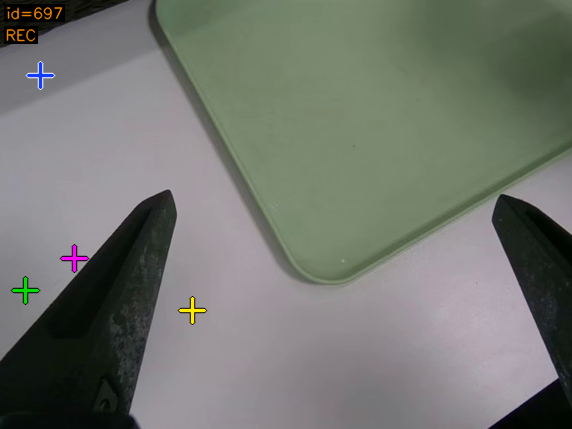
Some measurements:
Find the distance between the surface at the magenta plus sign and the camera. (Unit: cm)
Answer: 29.8
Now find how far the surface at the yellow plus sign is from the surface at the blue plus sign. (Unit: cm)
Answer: 20.8
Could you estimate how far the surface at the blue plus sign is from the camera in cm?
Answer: 32.4
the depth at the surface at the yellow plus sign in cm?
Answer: 29.7
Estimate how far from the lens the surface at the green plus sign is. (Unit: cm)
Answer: 29.1
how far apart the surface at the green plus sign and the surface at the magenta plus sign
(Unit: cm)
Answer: 3.7
